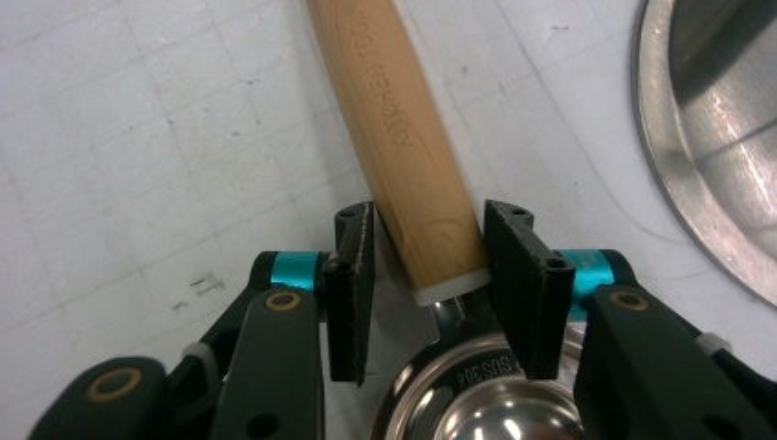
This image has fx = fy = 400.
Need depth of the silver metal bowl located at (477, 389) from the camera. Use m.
That's 0.094 meters.
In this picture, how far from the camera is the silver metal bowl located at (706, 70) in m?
About 0.110 meters from the camera.
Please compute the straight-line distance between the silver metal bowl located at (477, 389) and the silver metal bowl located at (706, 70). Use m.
The distance is about 0.107 meters.
